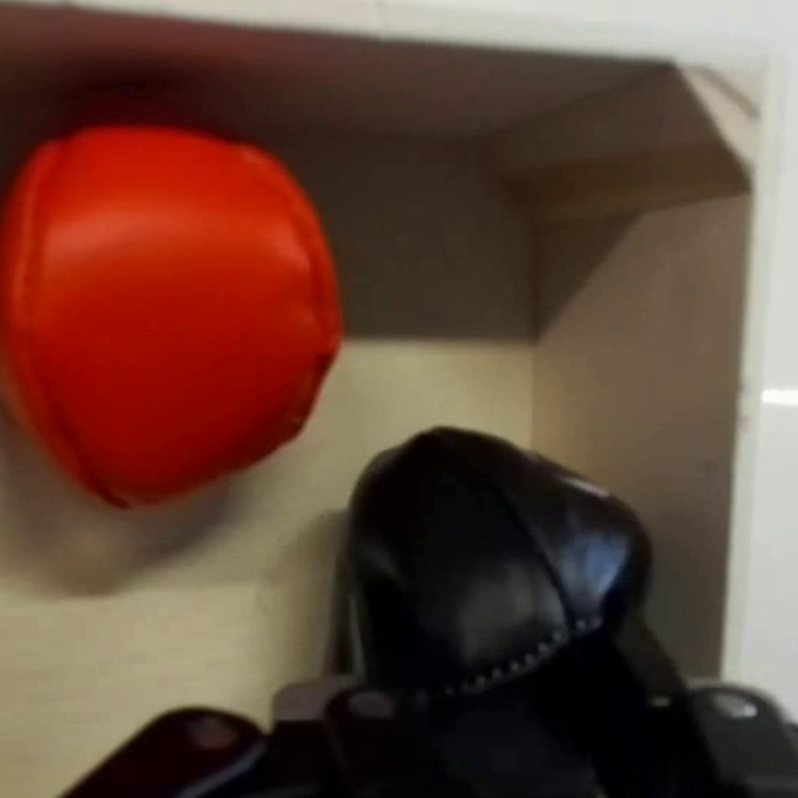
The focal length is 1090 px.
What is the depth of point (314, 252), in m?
0.153
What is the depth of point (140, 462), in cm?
15.7
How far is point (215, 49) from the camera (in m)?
0.140
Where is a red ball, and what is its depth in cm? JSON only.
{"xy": [161, 311], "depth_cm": 14.7}
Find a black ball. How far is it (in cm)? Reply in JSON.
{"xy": [487, 557], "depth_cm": 15.5}
